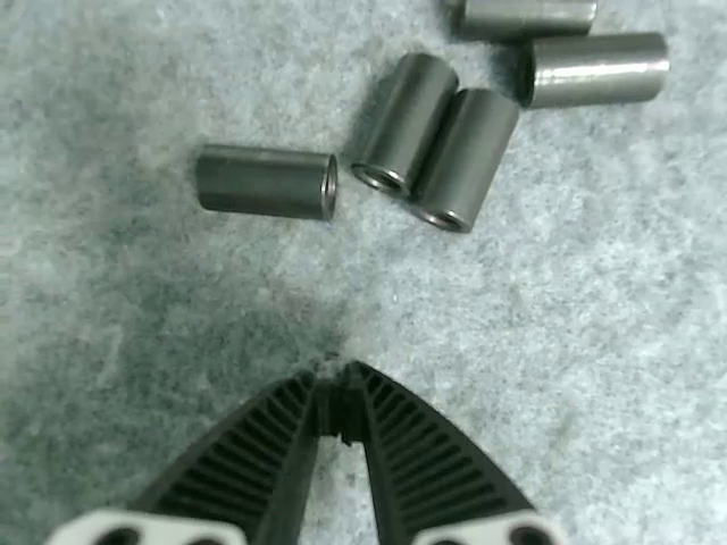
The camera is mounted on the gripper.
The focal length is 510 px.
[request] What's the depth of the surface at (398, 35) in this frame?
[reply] 15.0 centimeters
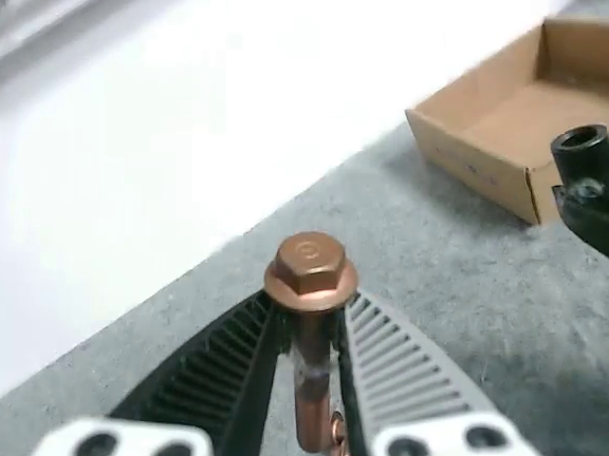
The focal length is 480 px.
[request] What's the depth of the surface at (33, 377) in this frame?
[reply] 49.3 centimeters
